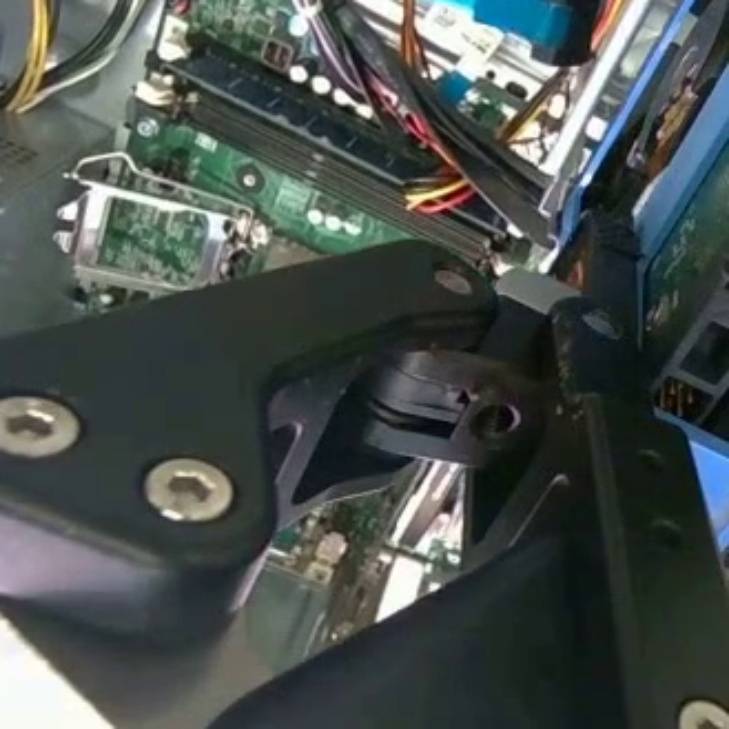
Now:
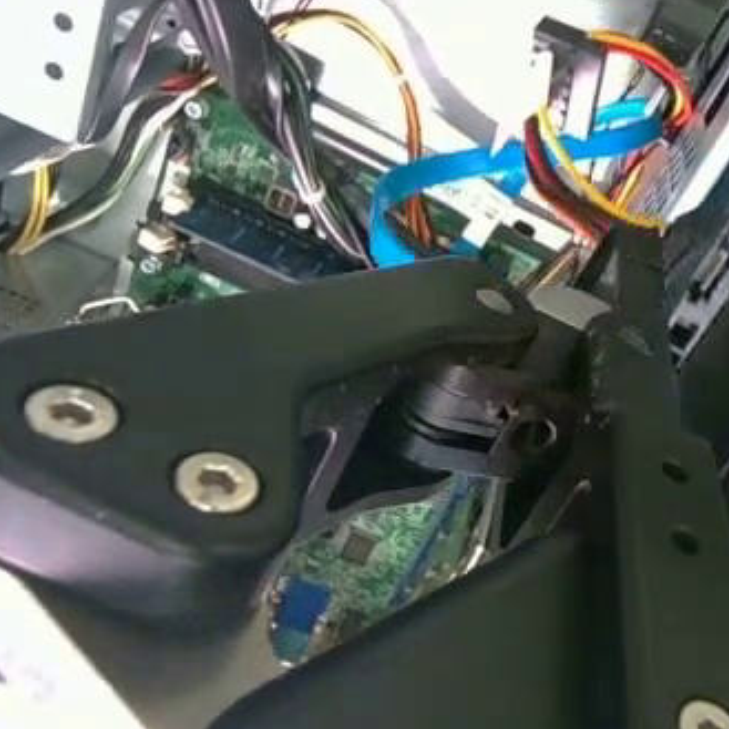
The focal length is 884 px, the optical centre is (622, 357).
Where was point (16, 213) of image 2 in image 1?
[14, 72]
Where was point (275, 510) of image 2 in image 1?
on the gripper
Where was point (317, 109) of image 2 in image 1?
out of view
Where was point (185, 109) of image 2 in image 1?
out of view
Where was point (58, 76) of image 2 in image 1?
out of view
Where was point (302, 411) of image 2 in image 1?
on the gripper
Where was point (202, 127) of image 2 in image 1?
out of view
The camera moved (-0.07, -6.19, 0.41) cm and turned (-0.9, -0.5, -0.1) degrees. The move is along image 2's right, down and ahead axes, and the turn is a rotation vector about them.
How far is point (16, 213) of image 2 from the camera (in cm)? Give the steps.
In image 1: (14, 72)
Lens distortion: too large to triangulate
Depth by eye ~ 34.9 cm
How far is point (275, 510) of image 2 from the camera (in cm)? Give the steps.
In image 1: it moves with the camera, so can't triangulate
Depth by eye ~ 6.8 cm
